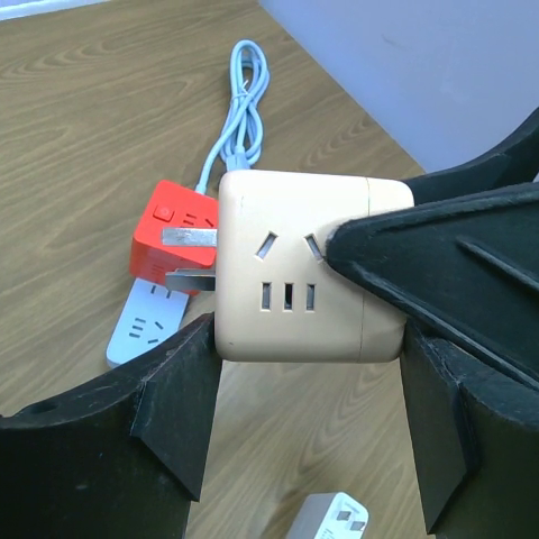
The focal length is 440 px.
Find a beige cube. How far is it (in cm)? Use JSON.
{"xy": [305, 270], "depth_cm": 12.5}
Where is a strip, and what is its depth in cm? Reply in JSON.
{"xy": [142, 320], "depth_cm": 34.1}
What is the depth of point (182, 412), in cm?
10.6
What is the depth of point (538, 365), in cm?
12.3
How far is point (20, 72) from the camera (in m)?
0.42
